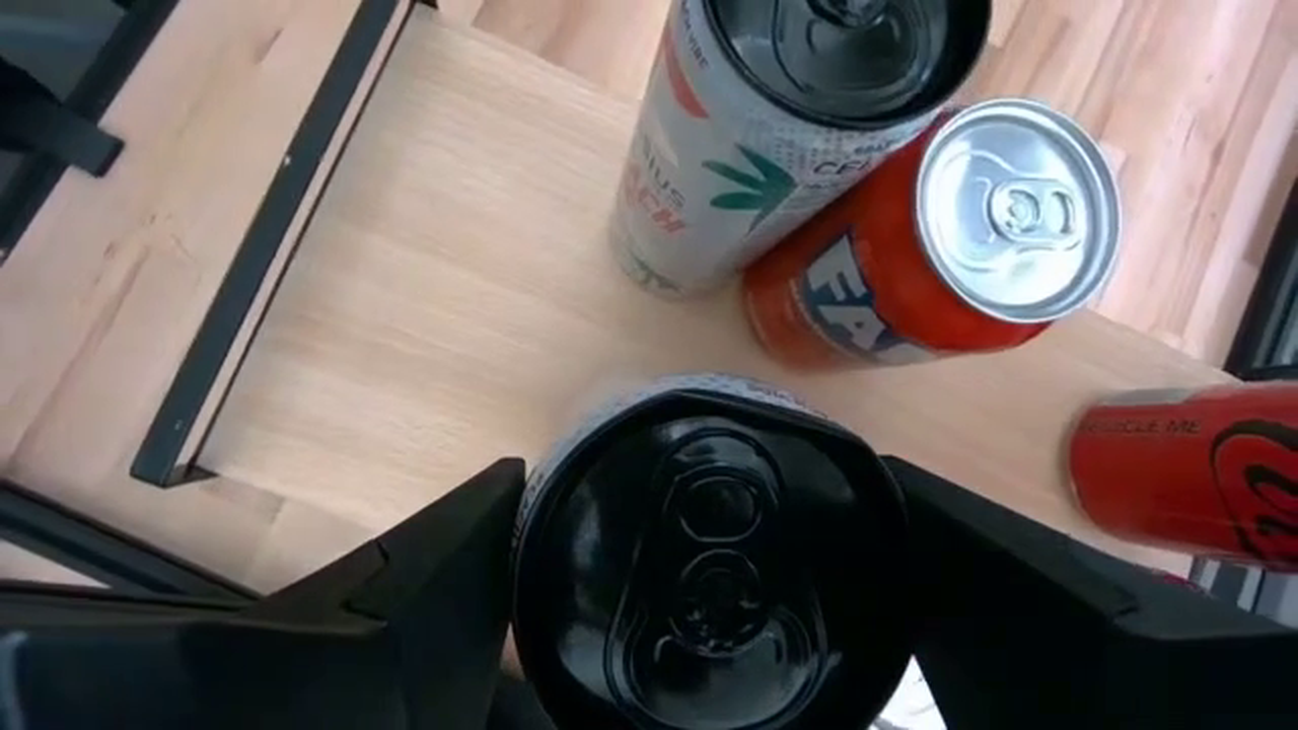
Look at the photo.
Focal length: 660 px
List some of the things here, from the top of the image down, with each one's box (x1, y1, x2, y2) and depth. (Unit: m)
1. white can: [610, 0, 990, 296], 0.116 m
2. red soda can: [744, 99, 1120, 369], 0.152 m
3. red soda can: [1069, 383, 1298, 570], 0.219 m

